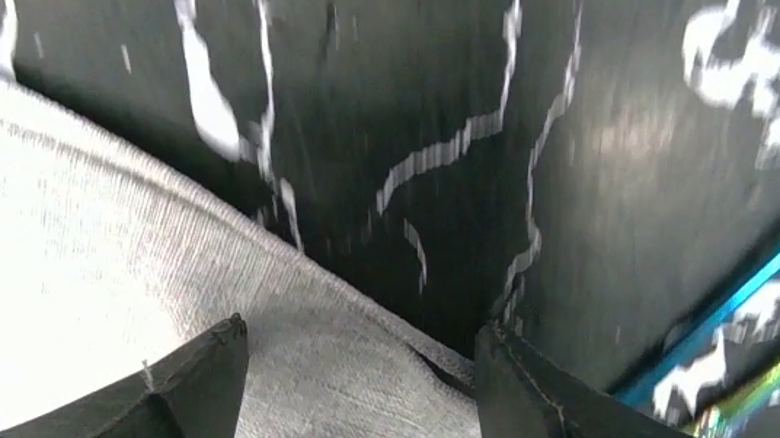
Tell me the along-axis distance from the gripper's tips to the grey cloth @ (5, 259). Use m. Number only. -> 0.016
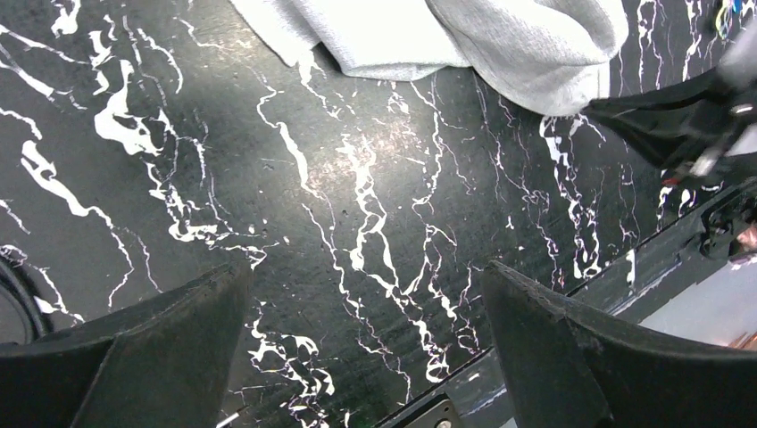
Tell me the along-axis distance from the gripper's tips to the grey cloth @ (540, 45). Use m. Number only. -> 0.177
